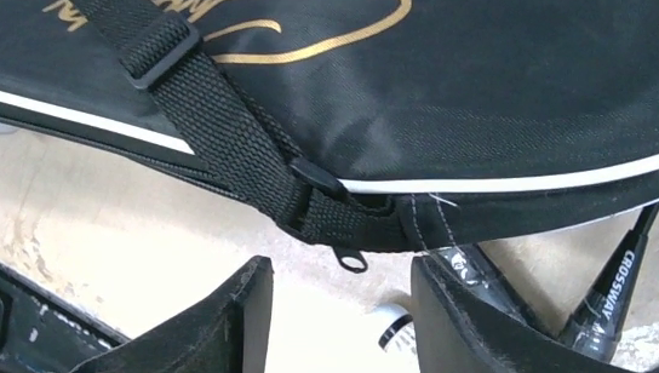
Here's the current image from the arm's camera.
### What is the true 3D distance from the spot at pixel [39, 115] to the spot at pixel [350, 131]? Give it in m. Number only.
0.095

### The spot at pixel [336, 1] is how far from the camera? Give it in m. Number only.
0.160

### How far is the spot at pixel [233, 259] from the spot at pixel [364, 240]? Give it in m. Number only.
0.257

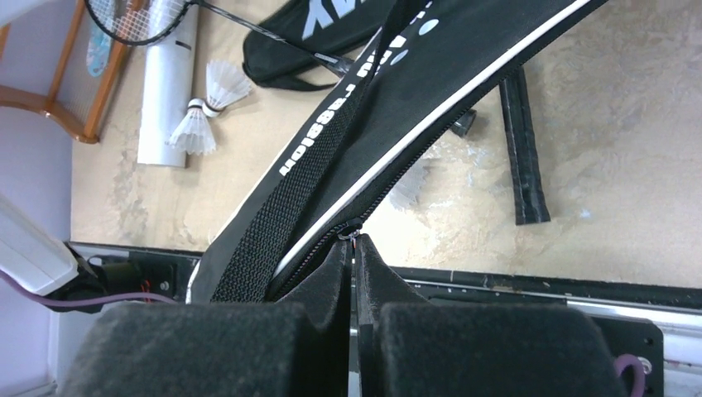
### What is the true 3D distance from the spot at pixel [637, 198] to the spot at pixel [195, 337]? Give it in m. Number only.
0.383

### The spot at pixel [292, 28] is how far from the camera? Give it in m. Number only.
0.474

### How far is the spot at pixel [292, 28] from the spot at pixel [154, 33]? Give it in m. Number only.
0.219

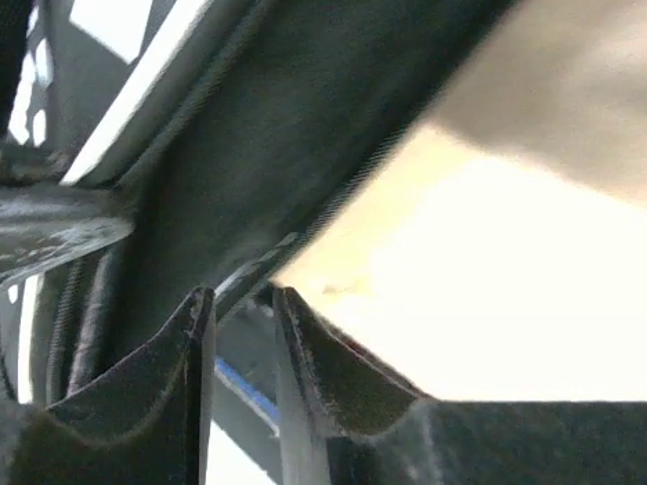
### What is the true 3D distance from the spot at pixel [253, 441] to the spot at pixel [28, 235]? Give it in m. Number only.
0.251

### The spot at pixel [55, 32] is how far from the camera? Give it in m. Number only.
0.148

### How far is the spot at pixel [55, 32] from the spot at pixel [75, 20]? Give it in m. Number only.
0.010

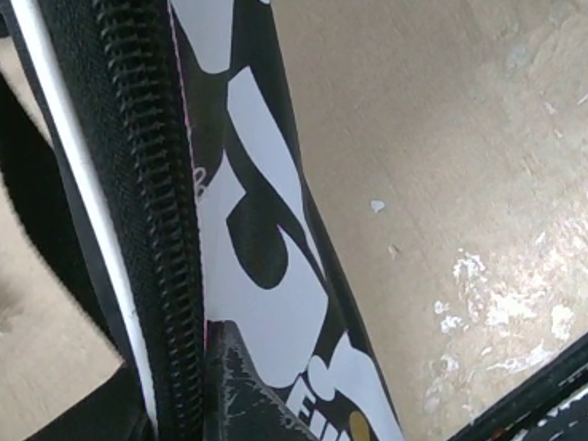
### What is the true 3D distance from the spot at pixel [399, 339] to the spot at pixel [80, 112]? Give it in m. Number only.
0.239

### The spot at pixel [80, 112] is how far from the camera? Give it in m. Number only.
0.083

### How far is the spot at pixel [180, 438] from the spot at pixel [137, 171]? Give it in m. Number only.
0.036

